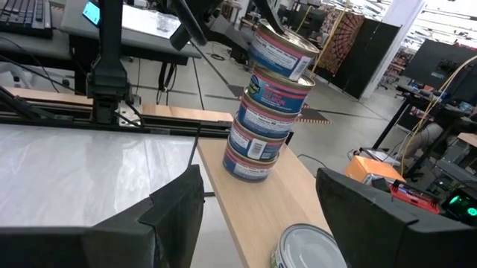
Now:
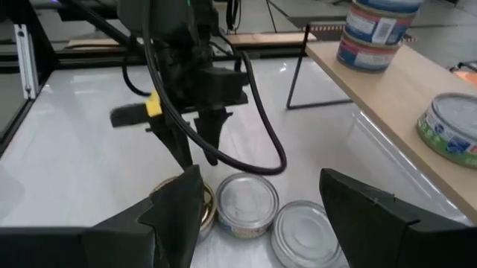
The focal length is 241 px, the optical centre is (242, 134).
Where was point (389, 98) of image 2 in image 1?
[256, 215]
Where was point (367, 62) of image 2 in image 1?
[245, 173]
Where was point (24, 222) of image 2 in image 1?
out of view
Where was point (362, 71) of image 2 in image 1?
[241, 179]
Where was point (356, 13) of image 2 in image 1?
[235, 128]
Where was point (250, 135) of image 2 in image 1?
hidden
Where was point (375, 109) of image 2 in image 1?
[238, 229]
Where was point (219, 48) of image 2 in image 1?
[126, 119]
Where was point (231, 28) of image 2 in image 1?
[162, 90]
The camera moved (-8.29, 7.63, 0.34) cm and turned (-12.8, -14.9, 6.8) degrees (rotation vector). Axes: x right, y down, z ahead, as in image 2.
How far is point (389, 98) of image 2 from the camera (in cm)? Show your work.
Match in image 1: (256, 215)
Lens distortion: small
Corrected for the turn = (256, 215) rotated by (12.8, 14.9, -6.8) degrees = (326, 155)
Shift in x = 326 - 389 = -63 px
Pixels from centre = 326 - 242 = 84 px
Depth = (focal length * move right - pixels from centre * move ahead) / shift = (241 * (-8.29) - 84 * 0.34) / (-63) = (-1997.89 - 28.56) / (-63) = -2026.45 / (-63) = 32.2 cm
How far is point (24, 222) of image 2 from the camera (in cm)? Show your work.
Match in image 1: out of view, so can't triangulate
Depth by eye ≈ 31.0 cm
